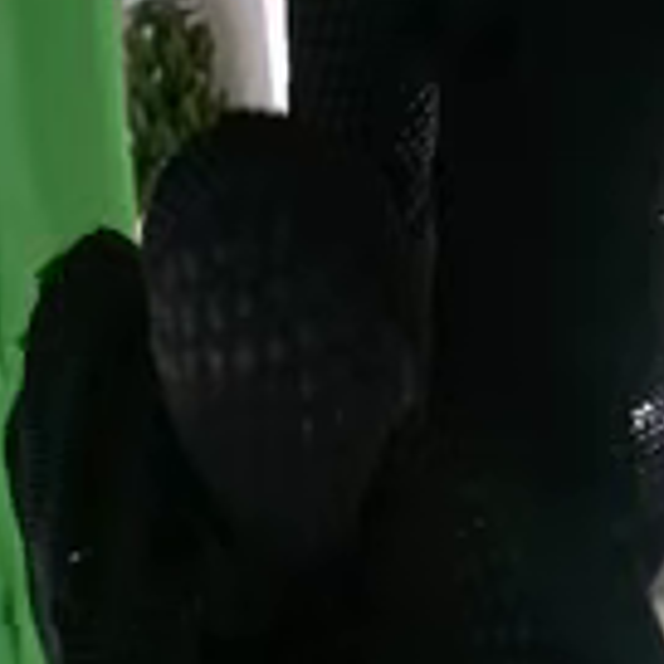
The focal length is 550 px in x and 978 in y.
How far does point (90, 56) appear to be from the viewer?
3.947 ft

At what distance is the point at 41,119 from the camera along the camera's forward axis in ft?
3.80

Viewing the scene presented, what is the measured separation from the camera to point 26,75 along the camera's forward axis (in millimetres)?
1140

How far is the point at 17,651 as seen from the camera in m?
1.12

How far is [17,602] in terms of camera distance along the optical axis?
1120mm

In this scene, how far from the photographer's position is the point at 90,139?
1211 millimetres
